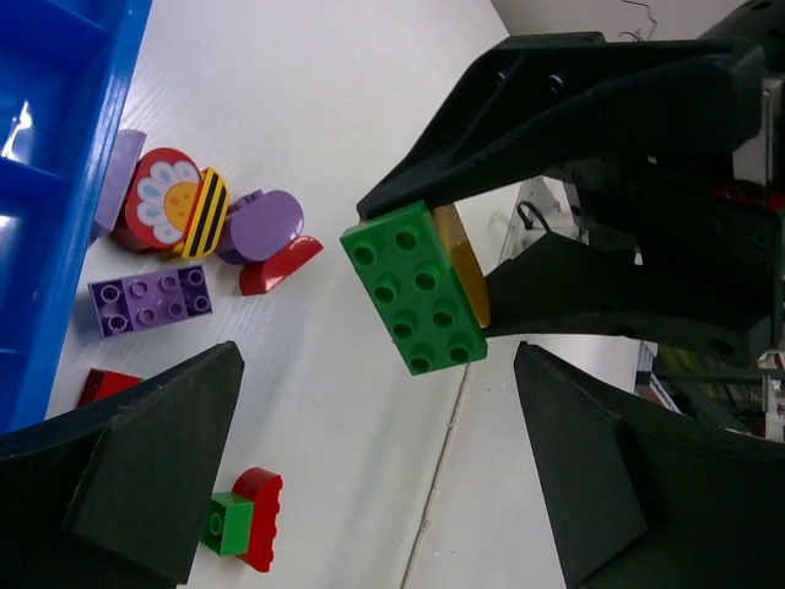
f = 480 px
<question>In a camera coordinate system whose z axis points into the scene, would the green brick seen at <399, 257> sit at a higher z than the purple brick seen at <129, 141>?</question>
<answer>no</answer>
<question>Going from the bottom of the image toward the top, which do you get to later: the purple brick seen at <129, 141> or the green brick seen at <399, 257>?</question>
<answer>the purple brick</answer>
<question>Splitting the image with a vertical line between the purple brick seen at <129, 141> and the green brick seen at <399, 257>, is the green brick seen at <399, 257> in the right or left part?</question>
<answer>right</answer>
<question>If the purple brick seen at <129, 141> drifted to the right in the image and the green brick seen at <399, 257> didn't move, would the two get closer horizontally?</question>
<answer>yes</answer>
